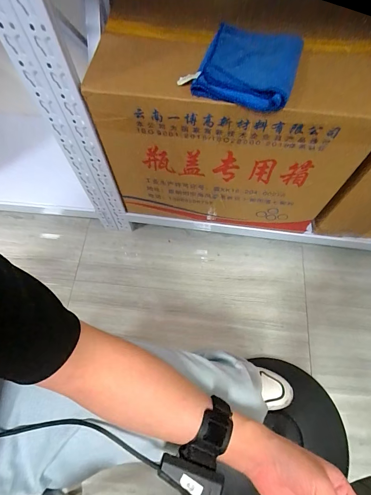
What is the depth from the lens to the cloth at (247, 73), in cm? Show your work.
Opposite edges: (178, 78), (285, 105)
Real size across the view ≈ 20.2 cm
Size in the image = sqrt((285 - 178)^2 + (105 - 78)^2) = 110 px
Focal length ≈ 290 px
Depth = focal length * real size / size in the image = 290 * 20.2 / 110 = 53.3 cm
